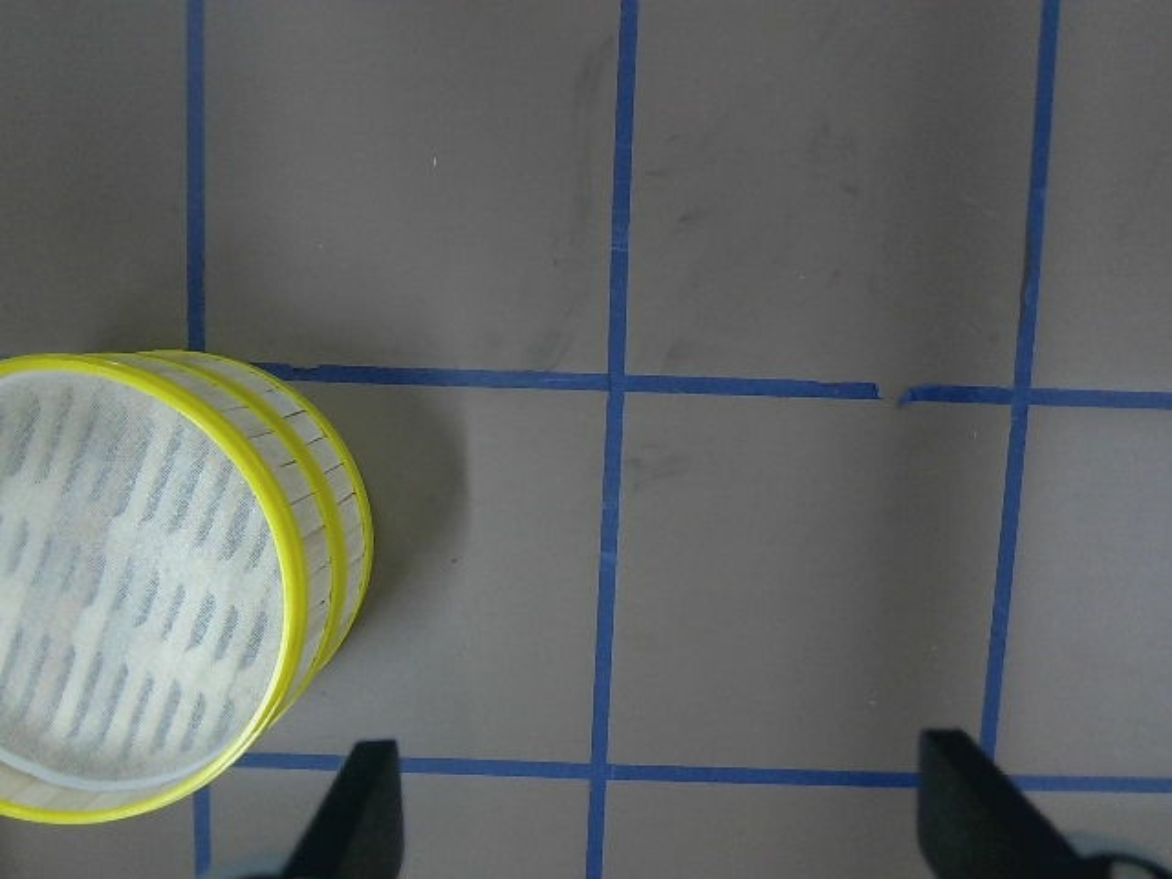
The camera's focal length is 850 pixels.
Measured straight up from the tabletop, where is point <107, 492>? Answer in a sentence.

Its height is 87 millimetres.

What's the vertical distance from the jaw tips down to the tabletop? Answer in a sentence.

I'd estimate 341 millimetres.

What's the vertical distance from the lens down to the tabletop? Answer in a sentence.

The camera is at 493 millimetres.

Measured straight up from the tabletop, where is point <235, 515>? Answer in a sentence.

Its height is 87 millimetres.

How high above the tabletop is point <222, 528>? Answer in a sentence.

It's 87 millimetres up.

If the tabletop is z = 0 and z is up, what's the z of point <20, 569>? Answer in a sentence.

It's 87 millimetres up.

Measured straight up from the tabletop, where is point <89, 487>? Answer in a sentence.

It's 87 millimetres up.

